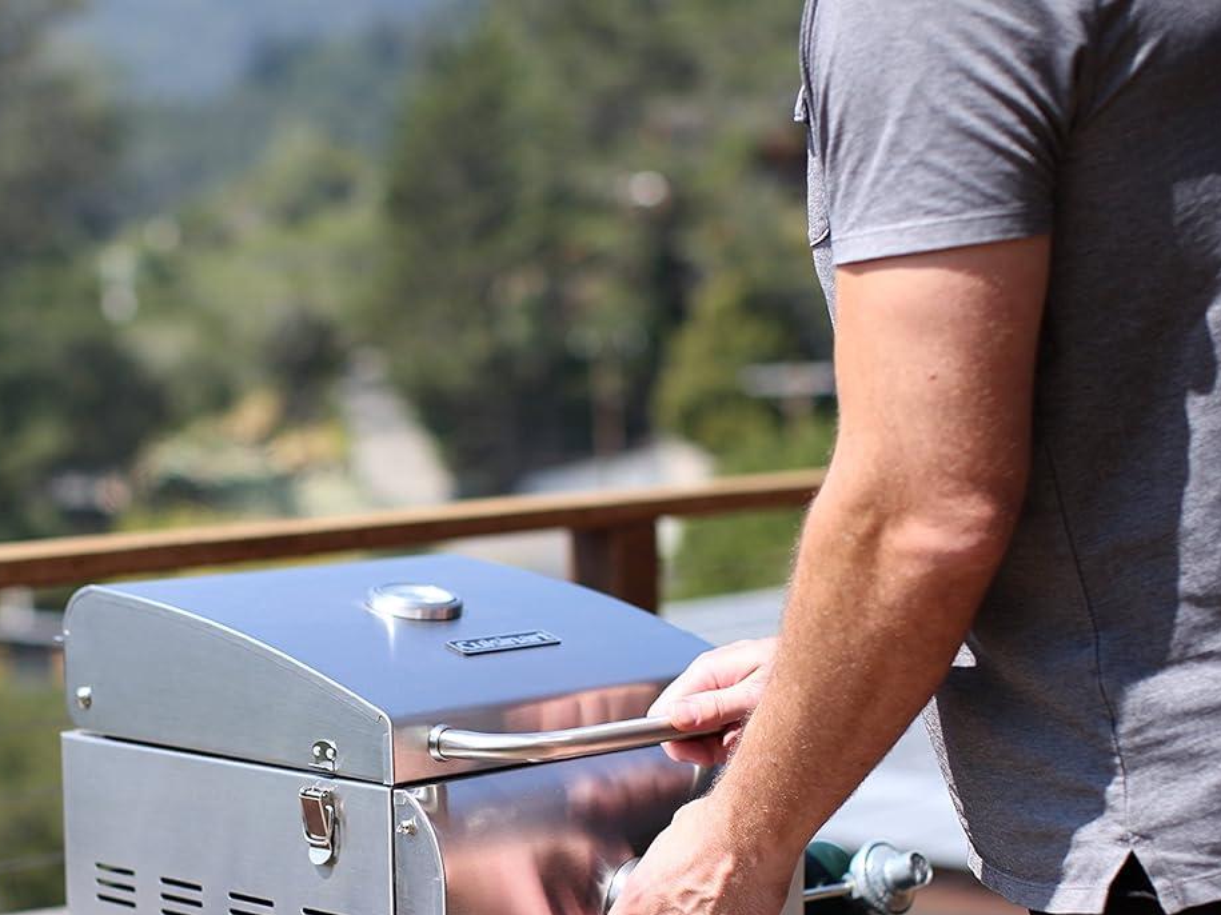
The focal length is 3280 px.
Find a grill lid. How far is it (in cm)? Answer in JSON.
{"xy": [359, 664], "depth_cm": 229.3}
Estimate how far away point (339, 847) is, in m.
2.270
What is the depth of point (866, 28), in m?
1.905
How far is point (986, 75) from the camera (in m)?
1.882
